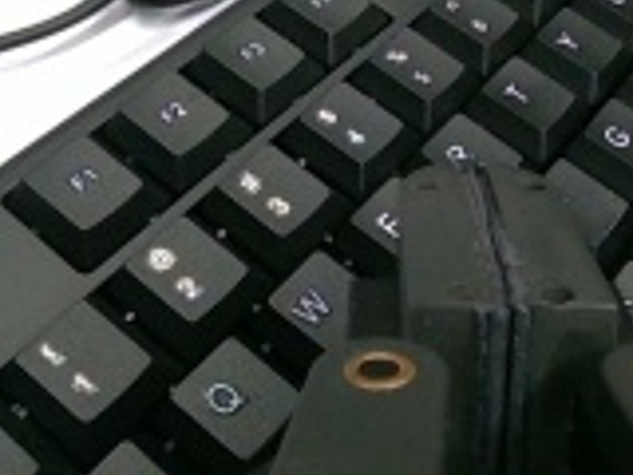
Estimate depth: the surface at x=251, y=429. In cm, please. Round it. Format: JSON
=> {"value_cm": 12}
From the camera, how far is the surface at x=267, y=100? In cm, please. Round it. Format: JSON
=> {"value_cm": 15}
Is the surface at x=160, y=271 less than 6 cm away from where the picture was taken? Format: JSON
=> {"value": false}
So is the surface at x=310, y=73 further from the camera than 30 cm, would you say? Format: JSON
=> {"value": false}
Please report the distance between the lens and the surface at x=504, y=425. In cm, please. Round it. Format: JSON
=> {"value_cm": 8}
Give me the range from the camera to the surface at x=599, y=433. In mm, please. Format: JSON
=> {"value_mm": 67}
